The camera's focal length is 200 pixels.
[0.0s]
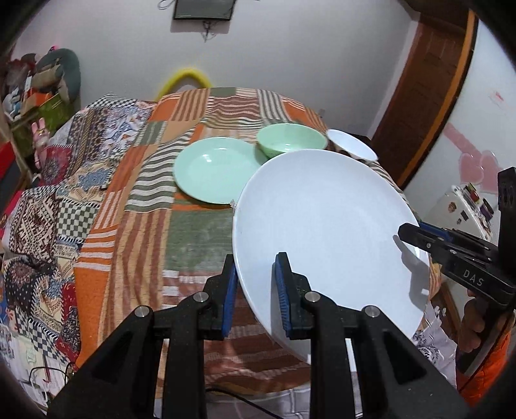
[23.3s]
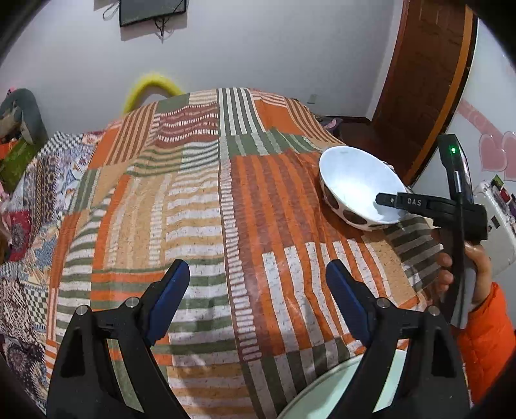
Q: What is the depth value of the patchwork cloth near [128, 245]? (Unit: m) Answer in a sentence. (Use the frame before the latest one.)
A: The camera is 0.236 m from the patchwork cloth near [128, 245].
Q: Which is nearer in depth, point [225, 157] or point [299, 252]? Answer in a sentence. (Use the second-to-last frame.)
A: The closer one is point [299, 252].
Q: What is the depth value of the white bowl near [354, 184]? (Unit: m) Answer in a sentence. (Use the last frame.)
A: It's about 0.282 m away.
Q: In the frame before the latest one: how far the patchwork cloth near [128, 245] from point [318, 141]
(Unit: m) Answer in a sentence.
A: My estimate is 0.400 m.
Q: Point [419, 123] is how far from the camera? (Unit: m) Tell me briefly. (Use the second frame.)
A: Roughly 1.202 m from the viewpoint.
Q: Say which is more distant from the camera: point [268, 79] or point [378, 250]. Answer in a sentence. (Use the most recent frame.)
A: Point [268, 79] is further.
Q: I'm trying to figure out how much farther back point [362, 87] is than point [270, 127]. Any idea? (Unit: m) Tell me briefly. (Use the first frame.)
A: Approximately 1.153 m.
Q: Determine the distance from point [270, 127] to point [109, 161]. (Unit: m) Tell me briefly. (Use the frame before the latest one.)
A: ~0.520 m
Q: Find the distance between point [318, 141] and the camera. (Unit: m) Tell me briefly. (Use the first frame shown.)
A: 0.393 m or so.
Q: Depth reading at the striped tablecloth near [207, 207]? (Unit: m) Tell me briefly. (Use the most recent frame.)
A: About 0.248 m from the camera.
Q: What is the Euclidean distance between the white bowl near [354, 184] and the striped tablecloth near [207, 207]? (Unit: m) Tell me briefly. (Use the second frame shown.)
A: Approximately 0.222 m.
